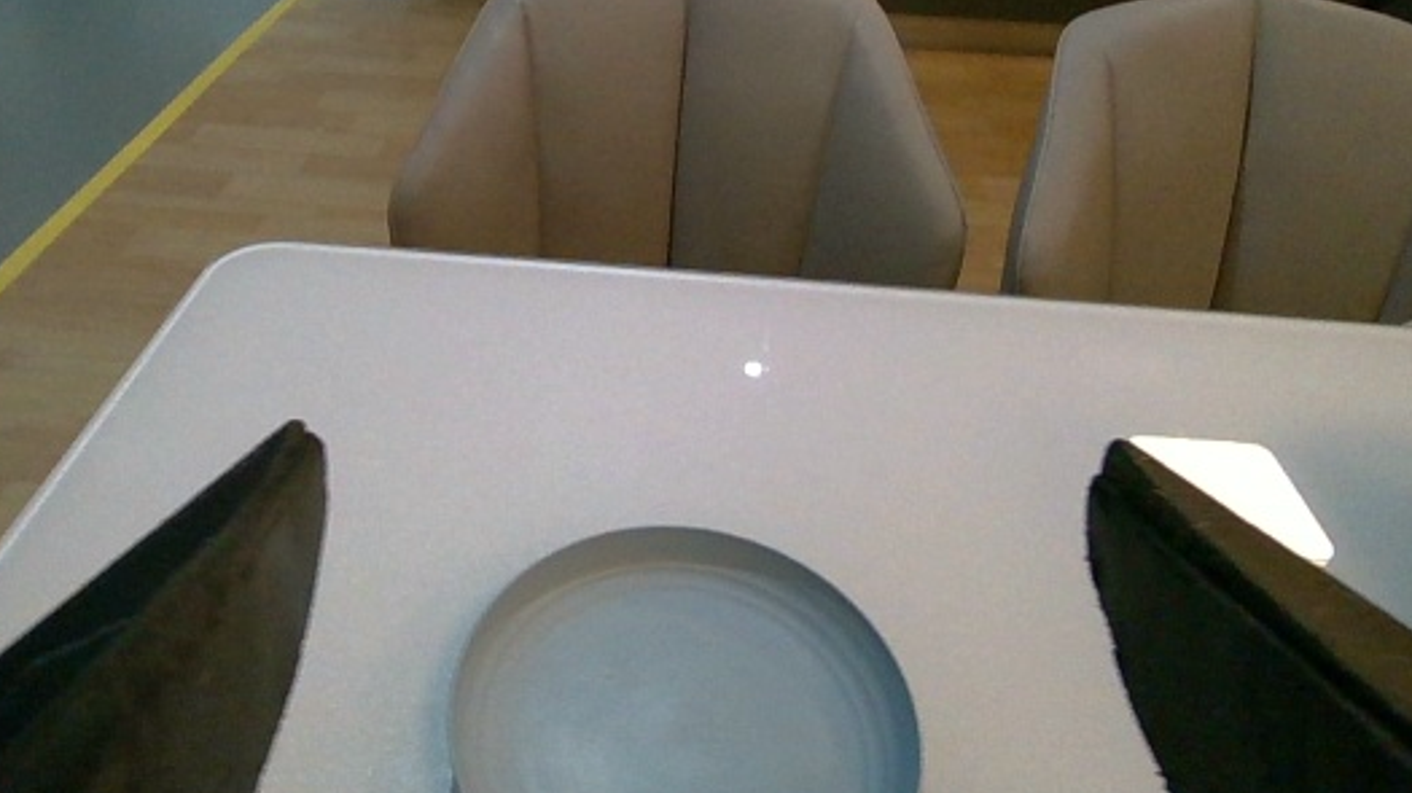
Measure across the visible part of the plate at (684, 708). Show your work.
Physical size ≈ 20.1 cm
Opposite edges: (453, 698), (910, 698)
Apparent size = 910 - 453 = 457 px
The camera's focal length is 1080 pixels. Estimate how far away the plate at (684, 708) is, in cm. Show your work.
Depth = focal length · physical size / apparent size = 1080 · 20.1 / 457 = 47.5 cm
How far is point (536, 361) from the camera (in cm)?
73.5
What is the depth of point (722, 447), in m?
0.648
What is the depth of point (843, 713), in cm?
47.3
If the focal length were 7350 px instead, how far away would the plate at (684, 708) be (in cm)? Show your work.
Depth = focal length · physical size / apparent size = 7350 · 20.1 / 457 = 323.3 cm
